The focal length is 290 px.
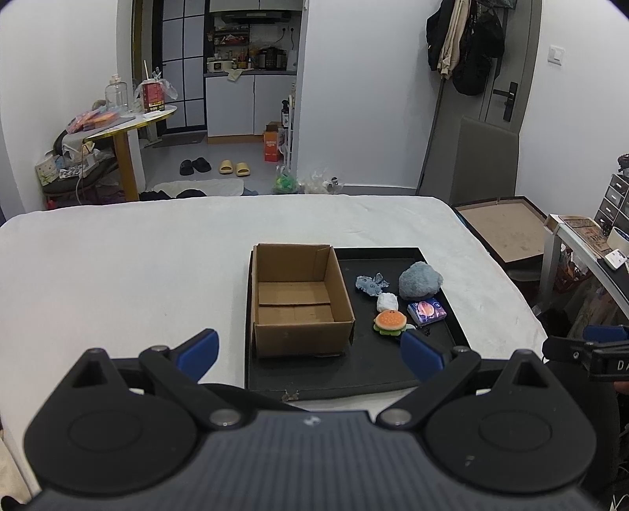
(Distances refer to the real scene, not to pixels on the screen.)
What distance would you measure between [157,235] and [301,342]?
0.548 metres

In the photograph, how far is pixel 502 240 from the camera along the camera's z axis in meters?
0.844

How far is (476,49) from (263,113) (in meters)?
2.143

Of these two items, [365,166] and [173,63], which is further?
[173,63]

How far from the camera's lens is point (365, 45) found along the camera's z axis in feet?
4.477

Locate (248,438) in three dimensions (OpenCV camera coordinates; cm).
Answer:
(-1.3, 3.6, 5.1)

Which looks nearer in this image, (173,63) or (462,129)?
(462,129)

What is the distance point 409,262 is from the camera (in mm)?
706

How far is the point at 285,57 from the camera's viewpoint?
2.513 m

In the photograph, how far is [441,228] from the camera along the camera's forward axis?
860 mm

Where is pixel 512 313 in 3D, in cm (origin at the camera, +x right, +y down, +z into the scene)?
(49.4, 12.7, 58.2)

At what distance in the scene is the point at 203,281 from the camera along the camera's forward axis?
2.031 ft

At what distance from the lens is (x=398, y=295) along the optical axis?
24.34 inches

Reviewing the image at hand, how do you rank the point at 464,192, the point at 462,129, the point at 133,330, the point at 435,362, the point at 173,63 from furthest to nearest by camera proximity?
the point at 173,63
the point at 464,192
the point at 462,129
the point at 133,330
the point at 435,362

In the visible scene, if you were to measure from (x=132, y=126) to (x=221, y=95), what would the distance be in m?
1.959

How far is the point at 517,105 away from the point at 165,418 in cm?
157.5

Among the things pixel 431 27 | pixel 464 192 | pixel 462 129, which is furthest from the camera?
pixel 431 27

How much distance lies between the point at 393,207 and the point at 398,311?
1.579 feet

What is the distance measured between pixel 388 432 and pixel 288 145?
7.116 feet

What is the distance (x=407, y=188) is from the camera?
81.71 inches

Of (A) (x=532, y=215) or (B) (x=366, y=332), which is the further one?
(A) (x=532, y=215)

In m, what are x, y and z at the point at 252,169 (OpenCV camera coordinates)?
(-0.467, -0.740, 2.249)

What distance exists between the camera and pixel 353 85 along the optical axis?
153.5 cm
